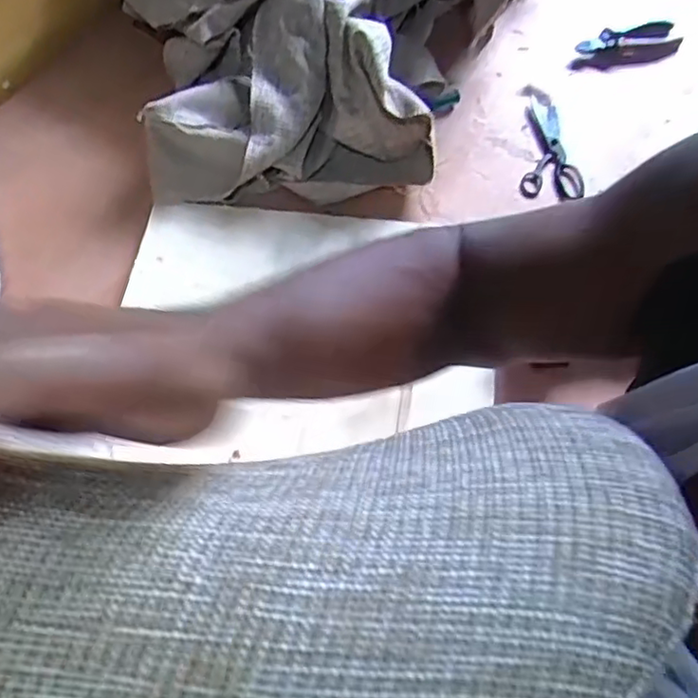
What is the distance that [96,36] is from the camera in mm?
988

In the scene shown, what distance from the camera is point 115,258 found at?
0.863 metres

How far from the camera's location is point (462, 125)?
92.3 cm

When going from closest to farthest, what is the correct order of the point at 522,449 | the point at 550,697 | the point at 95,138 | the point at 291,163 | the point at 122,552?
the point at 550,697 → the point at 122,552 → the point at 522,449 → the point at 291,163 → the point at 95,138

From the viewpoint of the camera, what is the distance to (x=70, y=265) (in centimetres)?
85.7

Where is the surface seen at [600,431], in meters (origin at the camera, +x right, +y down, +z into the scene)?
(0.093, 0.030, 0.236)

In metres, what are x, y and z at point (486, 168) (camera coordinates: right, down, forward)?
(0.194, -0.254, 0.898)

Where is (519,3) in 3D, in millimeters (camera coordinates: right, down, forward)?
(257, -523, 968)

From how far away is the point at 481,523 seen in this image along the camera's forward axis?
19.7cm

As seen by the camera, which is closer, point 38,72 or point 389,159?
point 389,159

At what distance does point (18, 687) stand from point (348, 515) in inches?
4.12

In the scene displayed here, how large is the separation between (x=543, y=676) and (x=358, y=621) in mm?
53

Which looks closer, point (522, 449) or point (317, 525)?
point (317, 525)

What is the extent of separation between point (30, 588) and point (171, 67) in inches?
35.85

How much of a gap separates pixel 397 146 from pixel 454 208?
0.114 meters

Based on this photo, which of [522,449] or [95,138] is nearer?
[522,449]

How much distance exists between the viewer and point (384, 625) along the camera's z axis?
178mm

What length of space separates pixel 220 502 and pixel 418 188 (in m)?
0.725

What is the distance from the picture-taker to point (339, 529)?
0.200 m

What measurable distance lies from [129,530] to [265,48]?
31.22 inches

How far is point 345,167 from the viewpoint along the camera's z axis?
883mm

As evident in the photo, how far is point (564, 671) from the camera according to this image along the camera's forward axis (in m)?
0.176

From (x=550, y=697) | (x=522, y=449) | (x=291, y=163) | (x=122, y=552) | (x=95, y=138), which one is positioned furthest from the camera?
(x=95, y=138)
